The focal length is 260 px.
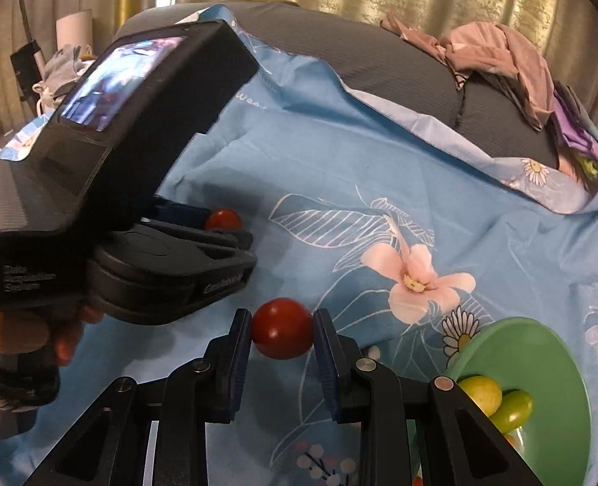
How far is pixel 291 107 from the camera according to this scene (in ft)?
1.297

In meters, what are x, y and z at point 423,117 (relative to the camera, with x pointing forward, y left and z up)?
(0.370, -0.210, 0.209)

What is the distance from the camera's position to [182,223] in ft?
0.550

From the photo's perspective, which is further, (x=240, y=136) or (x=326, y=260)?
(x=240, y=136)

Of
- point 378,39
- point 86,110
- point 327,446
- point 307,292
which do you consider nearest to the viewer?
point 86,110

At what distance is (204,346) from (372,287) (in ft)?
0.366

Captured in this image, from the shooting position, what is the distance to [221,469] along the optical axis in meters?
0.097

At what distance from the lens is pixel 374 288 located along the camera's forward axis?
0.524 feet

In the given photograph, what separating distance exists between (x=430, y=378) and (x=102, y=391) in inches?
8.64

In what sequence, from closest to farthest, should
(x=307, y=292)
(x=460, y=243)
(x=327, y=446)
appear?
(x=327, y=446)
(x=307, y=292)
(x=460, y=243)

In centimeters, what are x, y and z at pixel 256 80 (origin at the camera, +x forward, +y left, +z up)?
(38.3, 6.9, 27.7)

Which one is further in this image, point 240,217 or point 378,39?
point 378,39

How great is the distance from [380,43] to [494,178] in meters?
0.305

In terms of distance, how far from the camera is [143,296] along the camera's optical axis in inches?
2.39

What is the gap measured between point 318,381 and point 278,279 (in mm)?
77

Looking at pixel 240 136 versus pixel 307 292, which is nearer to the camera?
pixel 307 292

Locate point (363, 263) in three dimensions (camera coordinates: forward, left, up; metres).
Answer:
(0.178, -0.045, -0.014)

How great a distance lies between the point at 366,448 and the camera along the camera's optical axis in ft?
0.159

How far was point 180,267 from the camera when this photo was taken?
0.072 meters

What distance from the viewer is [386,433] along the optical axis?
0.163ft

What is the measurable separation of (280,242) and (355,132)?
281 millimetres

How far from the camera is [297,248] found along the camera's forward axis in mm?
199

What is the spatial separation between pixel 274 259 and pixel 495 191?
416 mm
